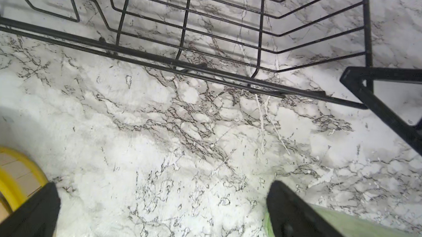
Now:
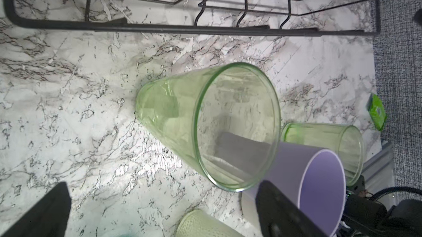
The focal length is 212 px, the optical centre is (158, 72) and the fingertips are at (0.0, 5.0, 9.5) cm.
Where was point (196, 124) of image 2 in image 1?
out of view
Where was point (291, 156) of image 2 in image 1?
out of view
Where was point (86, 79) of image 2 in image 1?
[232, 171]
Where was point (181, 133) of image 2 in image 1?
out of view
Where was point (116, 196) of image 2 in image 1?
out of view
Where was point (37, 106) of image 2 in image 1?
[193, 178]
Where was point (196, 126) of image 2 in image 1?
out of view
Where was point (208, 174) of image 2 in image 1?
out of view
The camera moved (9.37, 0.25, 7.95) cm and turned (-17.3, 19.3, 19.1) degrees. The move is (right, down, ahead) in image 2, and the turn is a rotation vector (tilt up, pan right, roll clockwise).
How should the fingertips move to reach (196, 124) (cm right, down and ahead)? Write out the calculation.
In image 1: out of view, so can't triangulate
Depth by eye ≈ 12.7 cm
Right of the camera ≈ 2.3 cm
Down from the camera ≈ 2.9 cm
Offset = (right, down, depth) - fingertips = (2.3, 2.9, 12.7) - (0.0, 5.0, 9.5) = (2.3, -2.1, 3.2) cm
Between the fingers? no
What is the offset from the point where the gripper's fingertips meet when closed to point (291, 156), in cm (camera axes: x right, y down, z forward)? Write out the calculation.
In image 1: out of view, so can't triangulate
Depth by eye ≈ 22.1 cm
Right of the camera ≈ 13.8 cm
Down from the camera ≈ 8.1 cm
Offset = (right, down, depth) - fingertips = (13.8, 8.1, 22.1) - (0.0, 5.0, 9.5) = (13.8, 3.1, 12.6) cm
Between the fingers? no
